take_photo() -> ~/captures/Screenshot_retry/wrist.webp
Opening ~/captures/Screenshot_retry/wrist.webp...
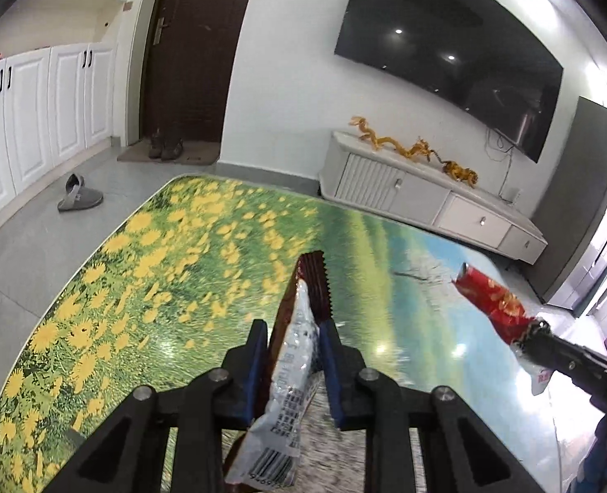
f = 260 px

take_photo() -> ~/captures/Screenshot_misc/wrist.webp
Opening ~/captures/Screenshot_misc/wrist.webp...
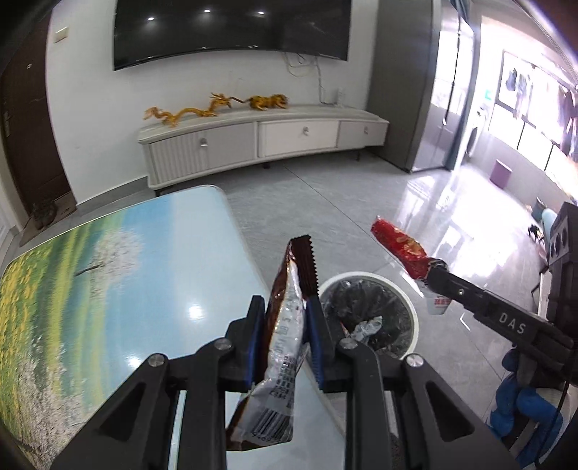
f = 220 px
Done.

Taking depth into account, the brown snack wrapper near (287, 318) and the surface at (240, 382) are 35 millimetres apart.
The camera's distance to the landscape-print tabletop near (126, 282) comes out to 212 millimetres.
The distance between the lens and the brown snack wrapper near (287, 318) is 91 millimetres.
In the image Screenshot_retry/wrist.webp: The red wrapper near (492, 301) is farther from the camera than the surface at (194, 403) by 73 millimetres.
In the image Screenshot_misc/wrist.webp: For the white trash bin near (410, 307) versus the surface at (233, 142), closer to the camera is the white trash bin near (410, 307).
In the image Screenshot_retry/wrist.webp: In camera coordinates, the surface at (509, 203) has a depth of 1446 millimetres.
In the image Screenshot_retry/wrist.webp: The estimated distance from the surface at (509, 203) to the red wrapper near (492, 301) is 1985 millimetres.
